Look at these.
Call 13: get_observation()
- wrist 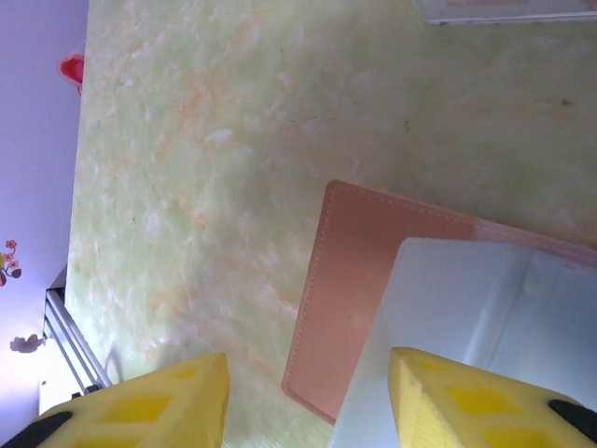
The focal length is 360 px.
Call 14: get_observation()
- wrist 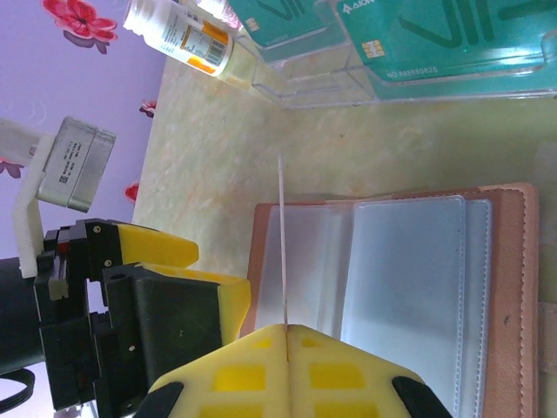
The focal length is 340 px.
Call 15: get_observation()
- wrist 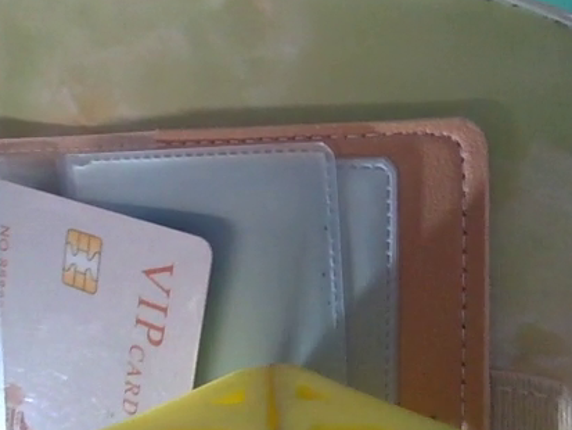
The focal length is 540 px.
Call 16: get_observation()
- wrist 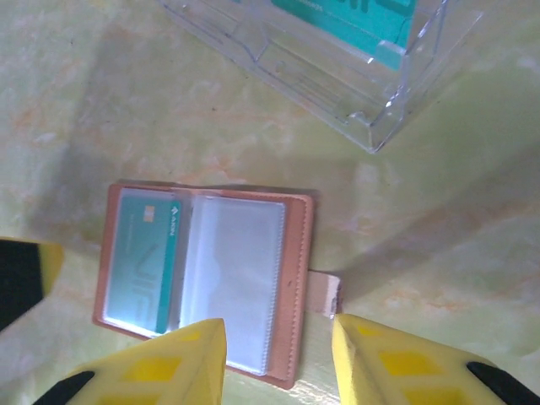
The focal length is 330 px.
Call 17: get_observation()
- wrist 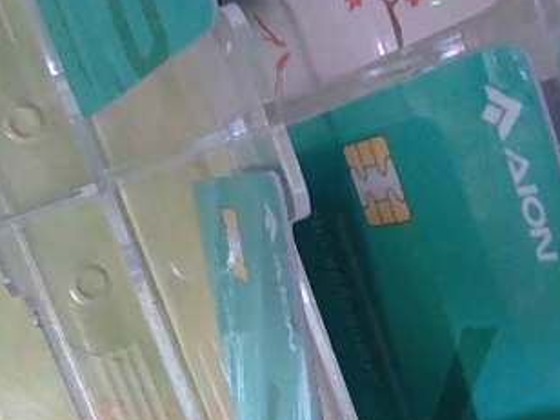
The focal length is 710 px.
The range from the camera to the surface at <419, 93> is 7.9 cm.
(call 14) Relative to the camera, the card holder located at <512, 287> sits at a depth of 11.7 cm.
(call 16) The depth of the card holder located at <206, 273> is 20.4 cm.
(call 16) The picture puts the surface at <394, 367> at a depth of 7.1 cm.
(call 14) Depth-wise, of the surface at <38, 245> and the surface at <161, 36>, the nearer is the surface at <38, 245>.
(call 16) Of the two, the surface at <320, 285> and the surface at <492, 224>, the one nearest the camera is the surface at <492, 224>.
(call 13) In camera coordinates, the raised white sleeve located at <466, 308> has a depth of 11.7 cm.
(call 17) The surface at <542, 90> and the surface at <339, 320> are 4.4 cm apart.
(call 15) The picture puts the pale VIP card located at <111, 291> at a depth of 10.6 cm.
